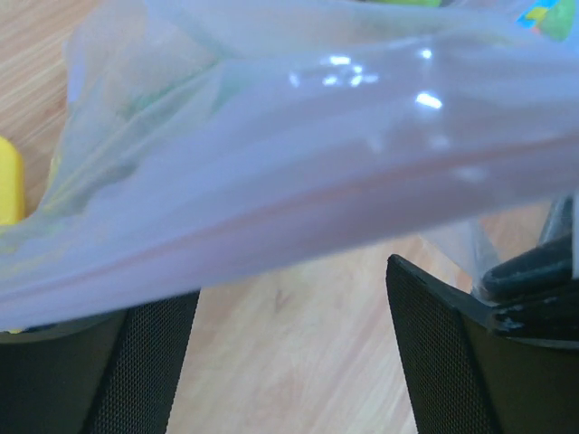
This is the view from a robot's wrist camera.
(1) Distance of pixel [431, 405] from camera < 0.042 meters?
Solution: No
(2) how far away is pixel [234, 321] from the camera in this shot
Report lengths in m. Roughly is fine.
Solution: 0.27 meters
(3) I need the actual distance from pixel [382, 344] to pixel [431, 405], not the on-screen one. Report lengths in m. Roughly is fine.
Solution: 0.21 meters
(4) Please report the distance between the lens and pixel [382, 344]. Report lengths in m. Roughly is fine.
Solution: 0.30 meters
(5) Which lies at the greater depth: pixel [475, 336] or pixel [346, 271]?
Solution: Pixel [346, 271]
